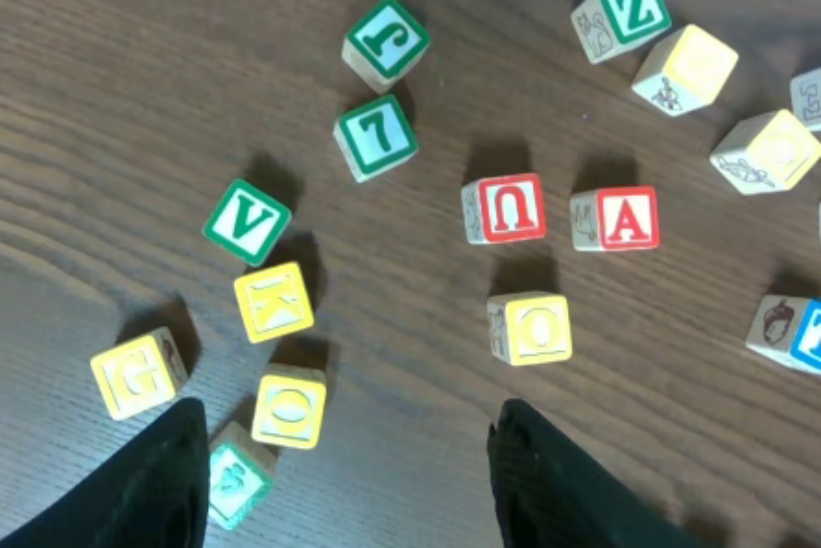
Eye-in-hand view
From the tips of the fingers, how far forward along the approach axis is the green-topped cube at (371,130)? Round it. 0.20 metres
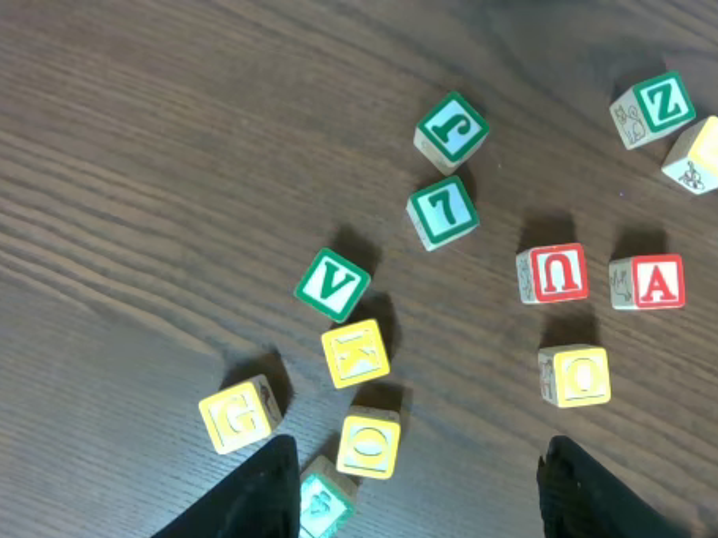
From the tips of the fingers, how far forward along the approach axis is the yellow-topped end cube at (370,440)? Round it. 0.13 metres
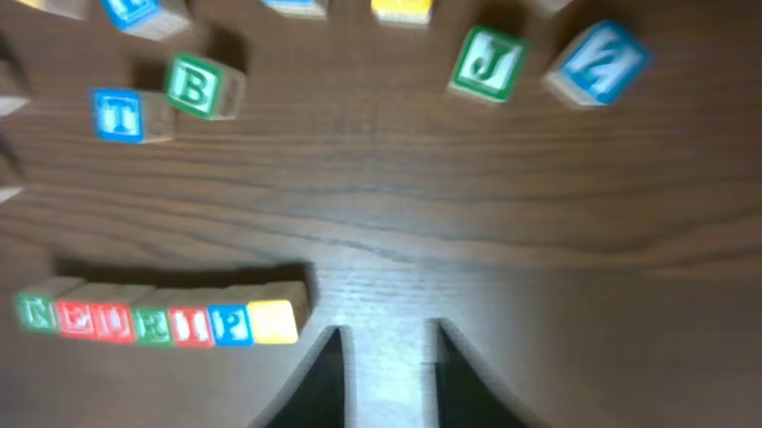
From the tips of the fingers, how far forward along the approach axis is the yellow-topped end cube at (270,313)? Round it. 0.13 metres
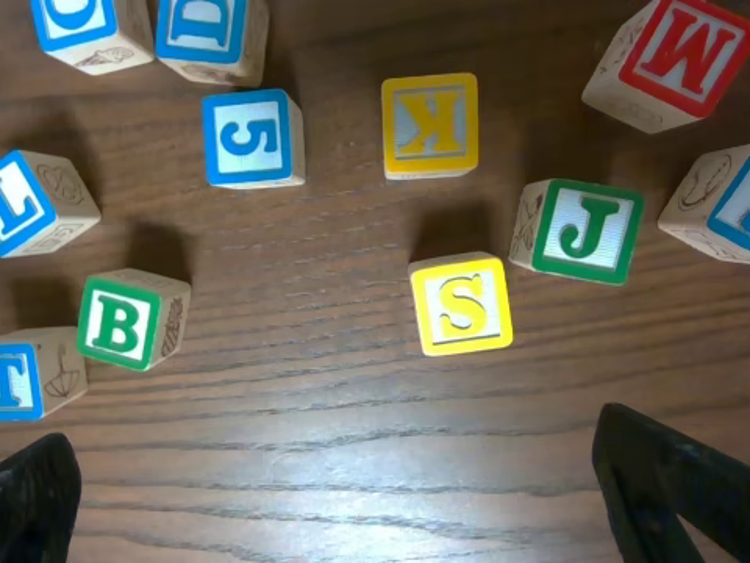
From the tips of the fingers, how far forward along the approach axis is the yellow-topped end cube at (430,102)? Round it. 0.10 metres
